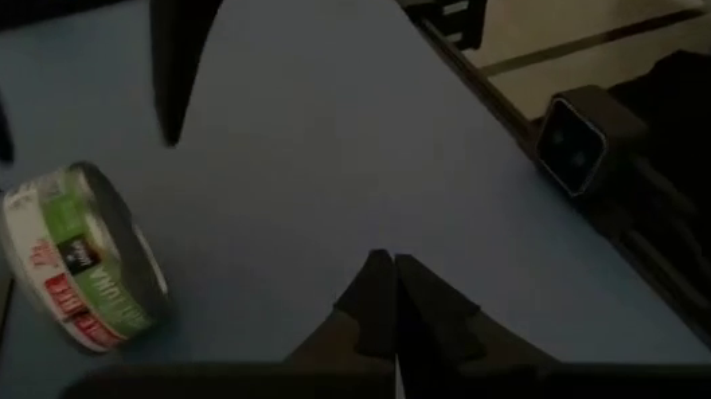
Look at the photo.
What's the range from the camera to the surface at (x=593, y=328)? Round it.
Approx. 20 centimeters.
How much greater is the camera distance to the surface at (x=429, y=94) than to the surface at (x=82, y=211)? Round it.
Approx. 15 centimeters.
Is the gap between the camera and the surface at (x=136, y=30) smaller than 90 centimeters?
Yes.
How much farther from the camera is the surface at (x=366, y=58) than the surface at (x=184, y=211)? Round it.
Approx. 9 centimeters.
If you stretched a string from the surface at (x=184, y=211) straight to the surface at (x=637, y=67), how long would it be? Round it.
Approx. 190 centimeters.
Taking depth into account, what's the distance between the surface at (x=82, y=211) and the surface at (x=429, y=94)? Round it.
Approx. 24 centimeters.
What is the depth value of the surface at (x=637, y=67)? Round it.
Approx. 165 centimeters.
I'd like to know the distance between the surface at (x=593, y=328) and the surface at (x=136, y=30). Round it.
Approx. 47 centimeters.
